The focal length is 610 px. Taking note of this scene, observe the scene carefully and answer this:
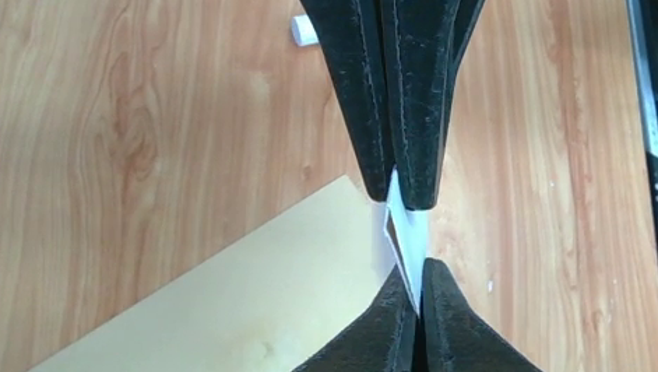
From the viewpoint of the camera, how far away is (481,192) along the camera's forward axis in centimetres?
41.0

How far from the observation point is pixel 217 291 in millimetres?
365

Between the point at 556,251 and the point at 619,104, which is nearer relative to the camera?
the point at 556,251

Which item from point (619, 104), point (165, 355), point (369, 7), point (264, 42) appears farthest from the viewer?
point (619, 104)

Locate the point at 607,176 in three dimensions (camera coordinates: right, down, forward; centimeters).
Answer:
(20.9, -0.7, 43.0)

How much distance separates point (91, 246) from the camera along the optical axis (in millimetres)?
363

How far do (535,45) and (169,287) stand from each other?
31.4 centimetres

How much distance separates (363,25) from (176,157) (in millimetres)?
308

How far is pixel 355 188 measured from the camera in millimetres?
396

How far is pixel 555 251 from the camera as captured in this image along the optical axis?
0.406 meters

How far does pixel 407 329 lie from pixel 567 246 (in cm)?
34.9

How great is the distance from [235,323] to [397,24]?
29.6cm

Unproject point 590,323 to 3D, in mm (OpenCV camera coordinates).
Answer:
(181, 96, 394)

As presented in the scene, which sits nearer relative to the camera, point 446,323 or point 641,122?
point 446,323

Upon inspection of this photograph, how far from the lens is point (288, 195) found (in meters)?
0.388

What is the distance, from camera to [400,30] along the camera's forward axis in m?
0.091

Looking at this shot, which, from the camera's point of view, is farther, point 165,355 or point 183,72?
point 183,72

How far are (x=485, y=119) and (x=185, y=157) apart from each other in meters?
0.205

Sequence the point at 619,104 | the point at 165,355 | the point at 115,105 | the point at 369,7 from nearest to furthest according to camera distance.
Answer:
the point at 369,7
the point at 165,355
the point at 115,105
the point at 619,104

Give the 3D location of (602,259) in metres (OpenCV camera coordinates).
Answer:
(0.197, 0.053, 0.410)

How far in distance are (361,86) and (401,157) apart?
1.7cm

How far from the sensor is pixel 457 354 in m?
0.085

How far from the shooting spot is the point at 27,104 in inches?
15.03
